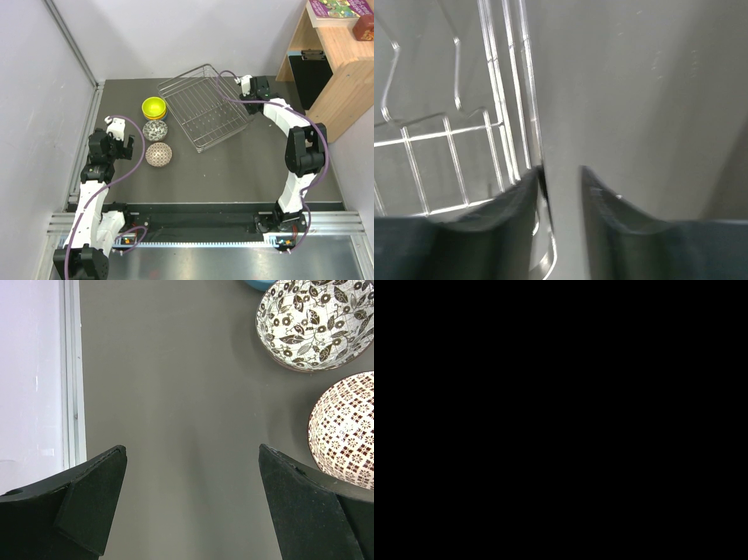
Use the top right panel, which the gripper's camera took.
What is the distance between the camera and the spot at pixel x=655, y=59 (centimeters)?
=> 24.6
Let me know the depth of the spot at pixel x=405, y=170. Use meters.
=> 0.209
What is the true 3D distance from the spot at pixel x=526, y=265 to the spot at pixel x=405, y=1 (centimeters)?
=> 20.7
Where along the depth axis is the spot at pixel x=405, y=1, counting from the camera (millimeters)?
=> 185
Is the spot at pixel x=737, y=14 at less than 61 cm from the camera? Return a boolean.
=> true
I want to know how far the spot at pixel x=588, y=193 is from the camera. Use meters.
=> 0.103
